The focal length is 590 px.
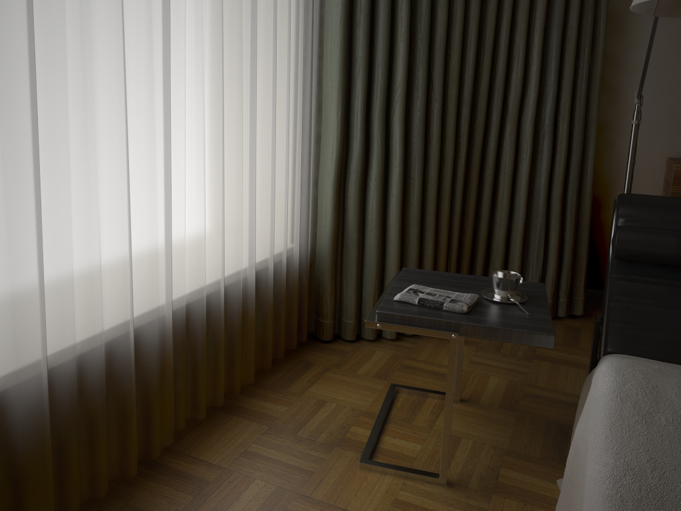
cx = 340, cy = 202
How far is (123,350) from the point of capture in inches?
64.9

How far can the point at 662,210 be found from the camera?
7.61ft

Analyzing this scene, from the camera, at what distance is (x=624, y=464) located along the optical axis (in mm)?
1215

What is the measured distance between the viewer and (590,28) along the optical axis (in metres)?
2.97

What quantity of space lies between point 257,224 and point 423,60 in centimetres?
107

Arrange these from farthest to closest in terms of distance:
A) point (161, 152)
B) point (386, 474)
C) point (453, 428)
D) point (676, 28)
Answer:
point (676, 28) → point (453, 428) → point (386, 474) → point (161, 152)

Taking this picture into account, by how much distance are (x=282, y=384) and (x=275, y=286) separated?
0.40m

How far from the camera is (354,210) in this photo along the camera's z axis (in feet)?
8.82

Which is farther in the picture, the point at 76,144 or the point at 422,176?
the point at 422,176

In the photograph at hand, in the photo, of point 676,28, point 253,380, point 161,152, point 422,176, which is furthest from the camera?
point 676,28

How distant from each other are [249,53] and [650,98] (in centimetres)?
227

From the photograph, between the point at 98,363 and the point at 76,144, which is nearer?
the point at 76,144

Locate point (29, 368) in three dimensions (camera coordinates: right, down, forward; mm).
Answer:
(-718, 384, 1356)

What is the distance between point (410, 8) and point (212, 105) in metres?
1.17

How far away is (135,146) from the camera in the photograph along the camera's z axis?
165 centimetres

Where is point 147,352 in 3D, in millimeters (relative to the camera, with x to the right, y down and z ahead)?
(-574, 446, 1750)

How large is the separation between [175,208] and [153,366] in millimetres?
480

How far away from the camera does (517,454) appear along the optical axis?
77.4 inches

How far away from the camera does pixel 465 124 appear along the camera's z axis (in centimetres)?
283

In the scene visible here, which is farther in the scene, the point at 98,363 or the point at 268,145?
the point at 268,145

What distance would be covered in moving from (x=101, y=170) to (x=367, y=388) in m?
1.39

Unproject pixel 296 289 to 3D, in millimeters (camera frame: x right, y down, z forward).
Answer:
(-193, 377, 2563)

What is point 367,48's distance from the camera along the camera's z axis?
100 inches
